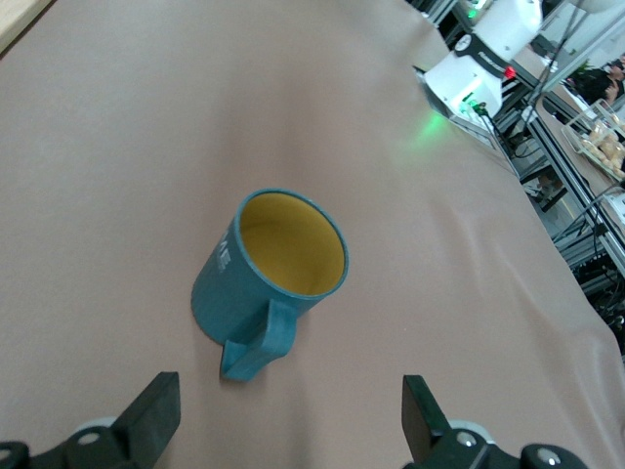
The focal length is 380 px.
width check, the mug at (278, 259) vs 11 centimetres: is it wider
no

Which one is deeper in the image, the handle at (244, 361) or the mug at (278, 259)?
mug

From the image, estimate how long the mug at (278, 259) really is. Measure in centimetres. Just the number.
11.8

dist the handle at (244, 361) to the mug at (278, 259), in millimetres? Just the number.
86

